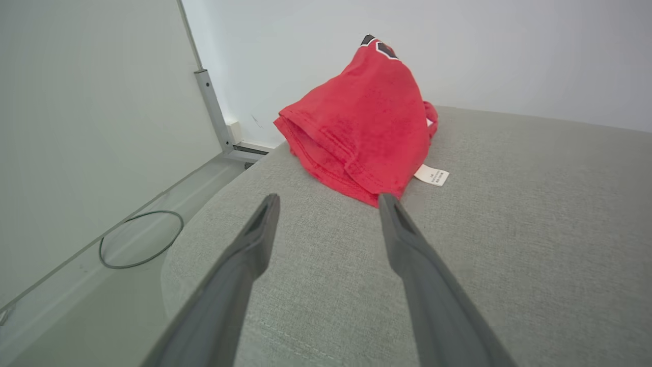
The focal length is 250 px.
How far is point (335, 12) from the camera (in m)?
0.631
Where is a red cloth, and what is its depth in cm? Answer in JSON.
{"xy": [356, 130], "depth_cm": 28.4}
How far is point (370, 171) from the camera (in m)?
0.282
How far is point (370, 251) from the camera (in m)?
0.222
